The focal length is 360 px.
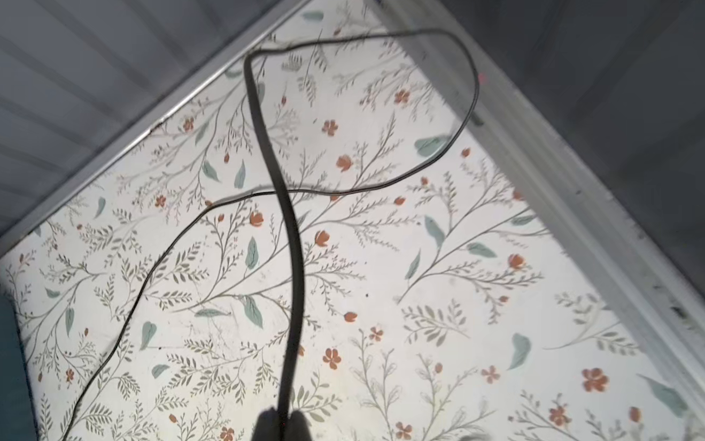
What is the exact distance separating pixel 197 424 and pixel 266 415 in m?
0.319

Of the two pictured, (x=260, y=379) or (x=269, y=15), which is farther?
(x=269, y=15)

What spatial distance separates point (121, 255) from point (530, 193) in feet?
1.405

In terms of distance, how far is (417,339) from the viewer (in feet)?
1.072

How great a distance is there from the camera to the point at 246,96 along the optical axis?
399mm

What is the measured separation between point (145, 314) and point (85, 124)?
237mm

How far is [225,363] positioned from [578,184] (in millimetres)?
366

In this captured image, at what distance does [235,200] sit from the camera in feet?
1.236

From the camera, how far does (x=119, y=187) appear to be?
403 mm

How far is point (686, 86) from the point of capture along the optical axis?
0.250m

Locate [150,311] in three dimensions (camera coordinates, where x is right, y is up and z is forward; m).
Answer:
(-0.227, -0.096, 0.367)

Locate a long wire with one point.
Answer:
(295, 258)

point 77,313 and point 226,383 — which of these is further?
point 77,313

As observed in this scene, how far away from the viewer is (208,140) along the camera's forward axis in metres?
0.396

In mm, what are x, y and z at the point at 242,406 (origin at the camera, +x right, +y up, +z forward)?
(-109, -171, 335)

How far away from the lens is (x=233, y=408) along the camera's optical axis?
0.335m

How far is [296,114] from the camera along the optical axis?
385mm

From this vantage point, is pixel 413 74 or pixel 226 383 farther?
pixel 413 74
